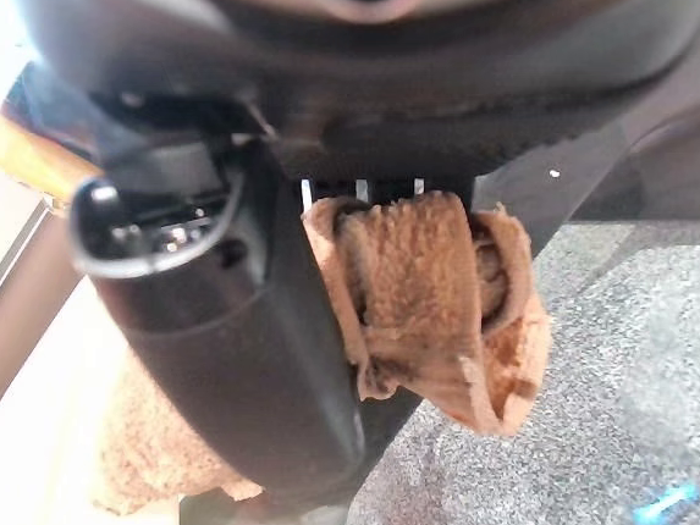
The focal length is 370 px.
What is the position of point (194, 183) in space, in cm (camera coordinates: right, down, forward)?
(-2.7, -1.4, 6.5)

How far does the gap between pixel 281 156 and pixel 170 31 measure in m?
0.026

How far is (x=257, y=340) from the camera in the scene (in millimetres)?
75

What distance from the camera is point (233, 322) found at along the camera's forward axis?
72 millimetres

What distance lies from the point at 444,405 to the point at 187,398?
6.1cm

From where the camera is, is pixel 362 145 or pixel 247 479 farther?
pixel 247 479

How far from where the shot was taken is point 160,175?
64 millimetres

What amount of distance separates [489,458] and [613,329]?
21.7 centimetres

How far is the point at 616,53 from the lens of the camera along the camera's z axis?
4.8cm

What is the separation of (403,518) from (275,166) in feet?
1.908

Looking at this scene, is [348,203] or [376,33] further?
[348,203]

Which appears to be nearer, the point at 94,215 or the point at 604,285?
the point at 94,215

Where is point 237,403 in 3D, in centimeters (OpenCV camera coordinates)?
(-2.5, 3.2, 8.2)

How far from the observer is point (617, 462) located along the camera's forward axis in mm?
356

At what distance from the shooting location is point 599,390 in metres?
0.388

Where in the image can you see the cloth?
(424, 300)

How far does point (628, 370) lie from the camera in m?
0.378

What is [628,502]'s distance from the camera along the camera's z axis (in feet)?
1.124
